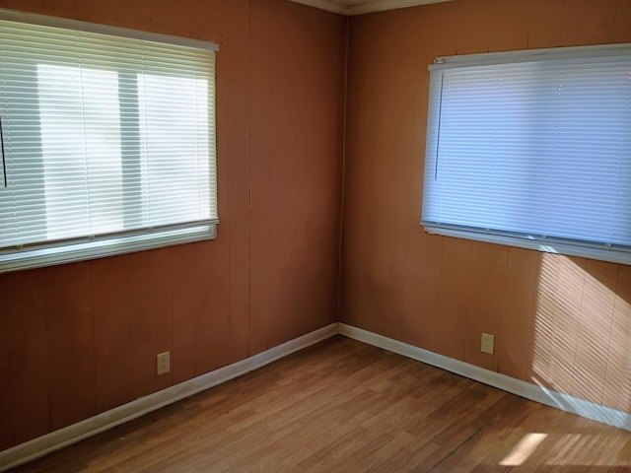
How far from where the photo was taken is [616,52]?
2.74 m

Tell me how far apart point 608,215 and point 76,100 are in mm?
2692

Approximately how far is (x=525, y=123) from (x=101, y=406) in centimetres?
274

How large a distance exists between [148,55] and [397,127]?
66.2 inches

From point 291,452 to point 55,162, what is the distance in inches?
69.1

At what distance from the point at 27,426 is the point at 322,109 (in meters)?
2.57

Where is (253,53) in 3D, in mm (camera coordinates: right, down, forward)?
(-366, -1087, 3270)

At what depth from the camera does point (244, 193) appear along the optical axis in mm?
3352

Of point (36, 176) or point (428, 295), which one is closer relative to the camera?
point (36, 176)

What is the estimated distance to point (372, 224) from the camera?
155 inches

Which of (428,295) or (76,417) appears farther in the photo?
(428,295)

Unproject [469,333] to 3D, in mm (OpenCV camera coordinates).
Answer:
(986, 621, 3518)

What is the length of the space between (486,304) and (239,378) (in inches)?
63.5

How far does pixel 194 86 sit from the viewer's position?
9.77 ft

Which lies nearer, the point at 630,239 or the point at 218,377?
the point at 630,239

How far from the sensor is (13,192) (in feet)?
7.69

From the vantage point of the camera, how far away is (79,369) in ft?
8.83

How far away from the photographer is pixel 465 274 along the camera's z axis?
11.4 feet

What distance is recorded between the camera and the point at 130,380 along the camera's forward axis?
9.61 feet

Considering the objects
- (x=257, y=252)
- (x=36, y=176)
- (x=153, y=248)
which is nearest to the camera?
(x=36, y=176)

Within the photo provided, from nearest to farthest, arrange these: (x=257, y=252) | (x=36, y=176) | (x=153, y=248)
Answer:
1. (x=36, y=176)
2. (x=153, y=248)
3. (x=257, y=252)

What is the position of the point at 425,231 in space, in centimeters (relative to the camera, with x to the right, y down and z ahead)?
(72, -4, 363)

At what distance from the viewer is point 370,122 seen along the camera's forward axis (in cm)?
383
